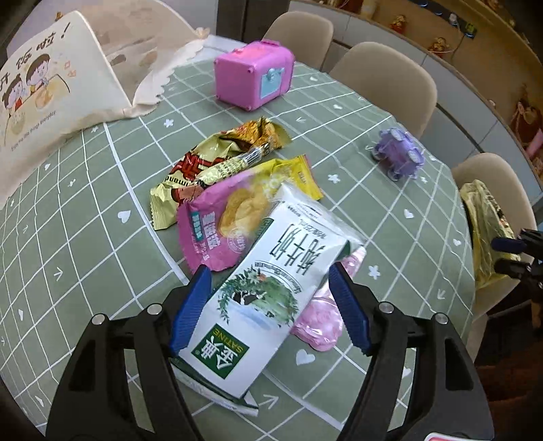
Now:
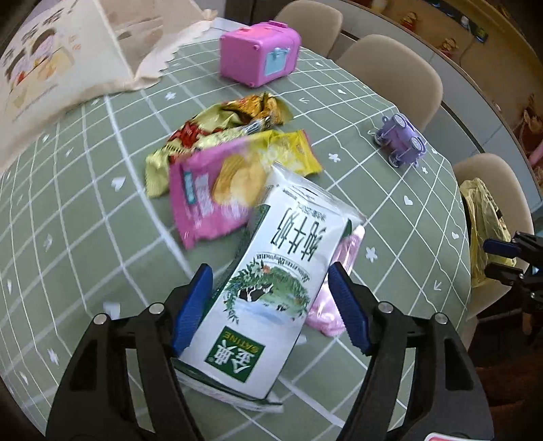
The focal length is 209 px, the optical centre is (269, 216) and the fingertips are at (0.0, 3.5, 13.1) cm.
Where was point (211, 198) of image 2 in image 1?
[217, 232]
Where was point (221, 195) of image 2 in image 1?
[226, 228]
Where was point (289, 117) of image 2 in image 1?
[288, 140]
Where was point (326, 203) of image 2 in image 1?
[328, 223]
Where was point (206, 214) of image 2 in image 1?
[213, 248]
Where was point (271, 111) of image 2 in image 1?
[270, 137]
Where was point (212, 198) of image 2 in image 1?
[218, 232]
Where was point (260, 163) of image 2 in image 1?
[263, 193]
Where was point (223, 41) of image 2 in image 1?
[217, 65]
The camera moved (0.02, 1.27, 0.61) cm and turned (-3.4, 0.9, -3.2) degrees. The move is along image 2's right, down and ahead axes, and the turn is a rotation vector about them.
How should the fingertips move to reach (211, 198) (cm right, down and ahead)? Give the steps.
In image 1: (217, 232)
Lens distortion: small
Corrected for the turn = (217, 232) rotated by (3.4, -0.9, 3.2) degrees = (213, 217)
Disparity in y = 217 - 198 = 19 px
Pixels from centre = 217 - 216 = 1 px
Depth = (focal length * move down - pixels from centre * move ahead) / disparity = (209 * 1.27 - 1 * 0.61) / 19 = (265.43 - 0.61) / 19 = 264.82 / 19 = 13.9 cm
Right of the camera = (x - centre x) * depth / focal length = (211 - 269) * 13.9 / 209 = -3.9 cm
Down from the camera = (y - centre y) * depth / focal length = (198 - 216) * 13.9 / 209 = -1.2 cm
From the fingertips = (right, down, depth) - fingertips = (-3.9, -1.2, 13.9) - (0.0, 3.5, 13.1) = (-3.9, -4.7, 0.8) cm
Between the fingers? no
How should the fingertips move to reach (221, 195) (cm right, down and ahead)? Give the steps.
In image 1: (226, 228)
Lens distortion: small
Corrected for the turn = (226, 228) rotated by (3.4, -0.9, 3.2) degrees = (222, 213)
Disparity in y = 213 - 195 = 18 px
Pixels from centre = 213 - 216 = -3 px
Depth = (focal length * move down - pixels from centre * move ahead) / disparity = (209 * 1.27 - (-3) * 0.61) / 18 = (265.43 - (-1.83)) / 18 = 267.26 / 18 = 14.8 cm
Right of the camera = (x - centre x) * depth / focal length = (221 - 269) * 14.8 / 209 = -3.4 cm
Down from the camera = (y - centre y) * depth / focal length = (195 - 216) * 14.8 / 209 = -1.5 cm
From the fingertips = (right, down, depth) - fingertips = (-3.4, -1.5, 14.8) - (0.0, 3.5, 13.1) = (-3.4, -5.0, 1.7) cm
Between the fingers? no
